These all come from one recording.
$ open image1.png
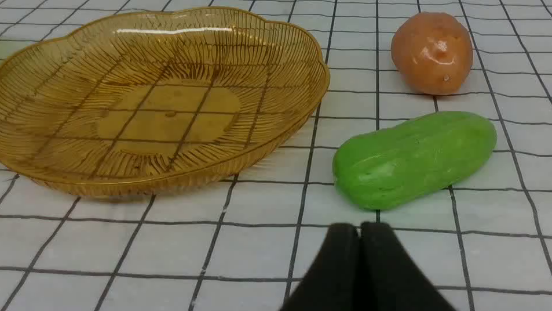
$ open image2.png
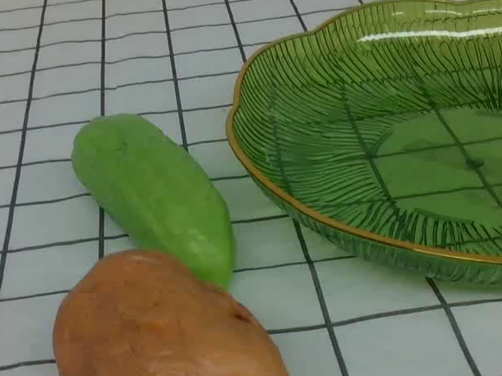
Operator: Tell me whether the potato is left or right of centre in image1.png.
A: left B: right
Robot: B: right
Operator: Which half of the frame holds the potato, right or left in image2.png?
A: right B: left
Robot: B: left
